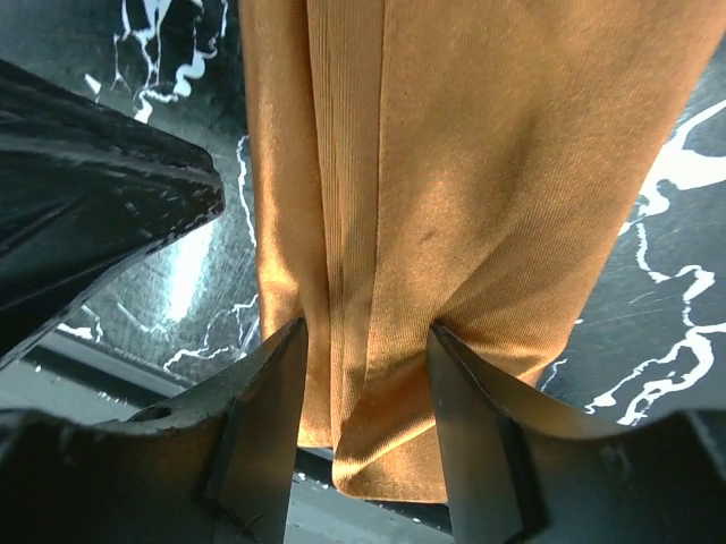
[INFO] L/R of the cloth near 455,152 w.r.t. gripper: right
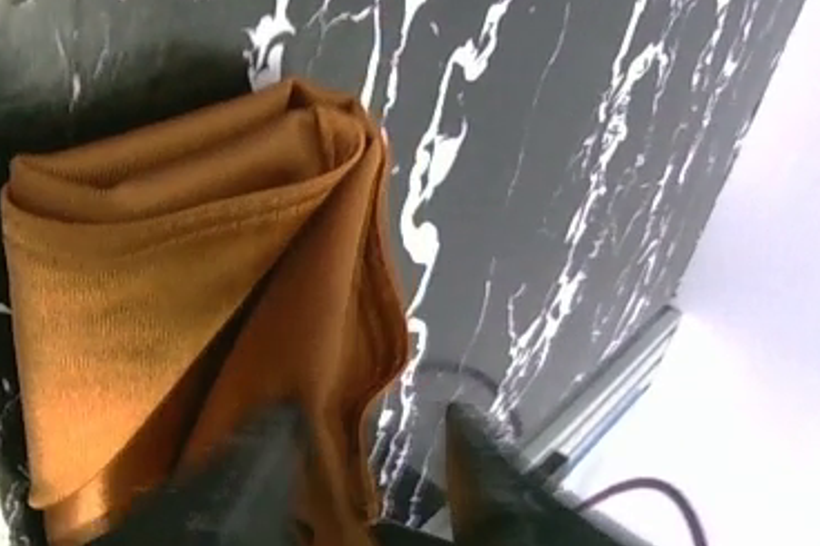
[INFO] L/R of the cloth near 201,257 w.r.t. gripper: left
